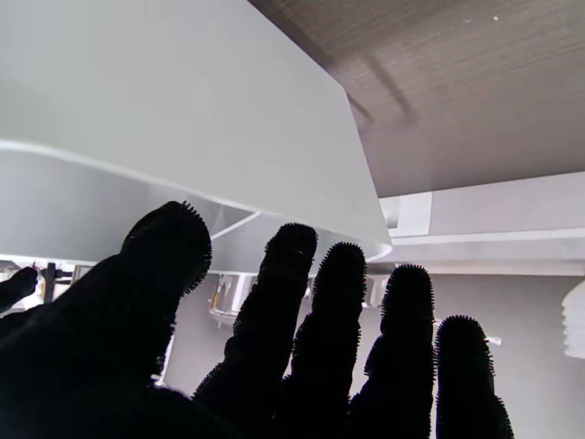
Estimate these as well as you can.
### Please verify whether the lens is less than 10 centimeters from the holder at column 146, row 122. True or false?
True

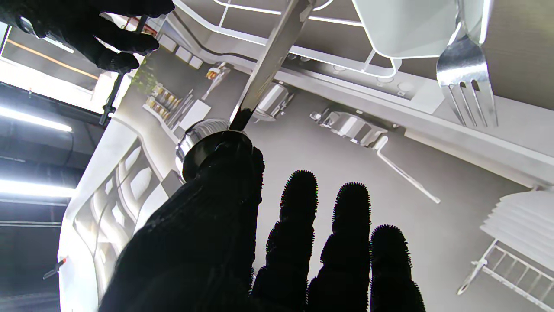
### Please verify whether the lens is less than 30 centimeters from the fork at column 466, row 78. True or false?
True

